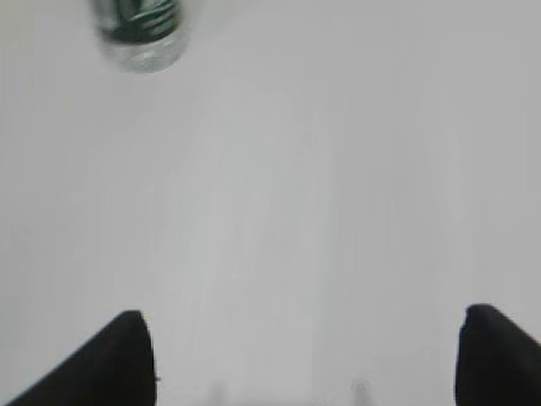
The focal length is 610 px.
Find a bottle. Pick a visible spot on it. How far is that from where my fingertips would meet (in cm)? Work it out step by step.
Where the fingertips would meet: at (308, 356), depth ≈ 12.1 cm
Bottle: at (136, 6), depth ≈ 38.3 cm
Forward = object depth - fingertip depth = 38.3 - 12.1 = 26.2 cm
Right of the fingertips ≈ -11.0 cm
Down from the fingertips ≈ -16.5 cm
Straight-line distance = √(forward² + right² + down²) = √(26.2² + (-11.0)² + (-16.5)²) = 32.9 cm
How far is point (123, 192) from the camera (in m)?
0.357
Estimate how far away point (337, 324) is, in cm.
31.1
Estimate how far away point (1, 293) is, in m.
0.319
